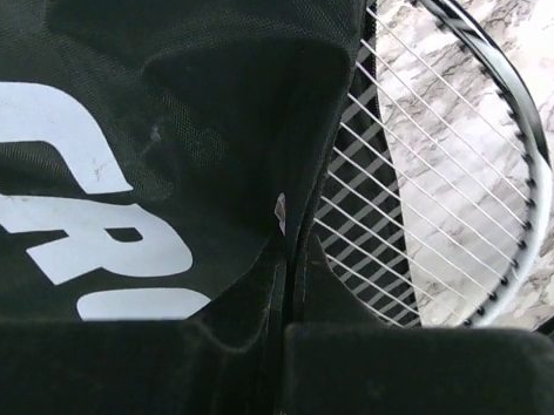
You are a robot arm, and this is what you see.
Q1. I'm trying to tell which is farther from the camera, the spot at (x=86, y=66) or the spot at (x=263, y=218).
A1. the spot at (x=263, y=218)

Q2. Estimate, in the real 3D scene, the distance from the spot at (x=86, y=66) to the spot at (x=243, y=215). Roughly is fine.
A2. roughly 10 cm

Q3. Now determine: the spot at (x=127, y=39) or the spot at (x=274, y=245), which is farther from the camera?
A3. the spot at (x=127, y=39)

